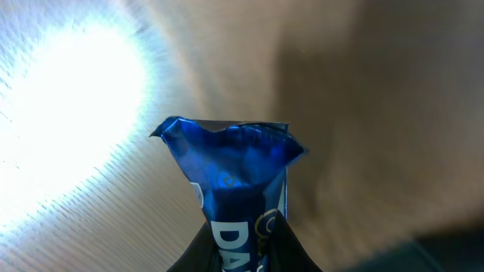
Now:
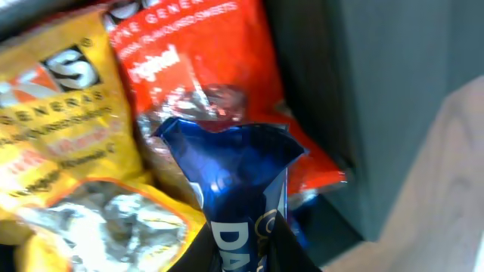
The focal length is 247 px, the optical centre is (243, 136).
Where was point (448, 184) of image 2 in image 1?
out of view
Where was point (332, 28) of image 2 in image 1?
out of view
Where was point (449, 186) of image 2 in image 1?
out of view
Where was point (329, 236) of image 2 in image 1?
out of view
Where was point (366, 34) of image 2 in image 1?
out of view
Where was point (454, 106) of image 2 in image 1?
out of view
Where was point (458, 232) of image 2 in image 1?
out of view
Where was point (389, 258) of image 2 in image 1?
out of view
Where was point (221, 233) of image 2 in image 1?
on the gripper
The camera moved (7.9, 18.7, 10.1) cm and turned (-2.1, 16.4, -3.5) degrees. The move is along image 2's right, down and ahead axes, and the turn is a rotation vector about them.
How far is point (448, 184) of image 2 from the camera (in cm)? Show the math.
In image 1: out of view, so can't triangulate
Depth ≈ 33.9 cm
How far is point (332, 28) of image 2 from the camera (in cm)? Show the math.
In image 1: out of view, so can't triangulate
Depth ≈ 9.3 cm
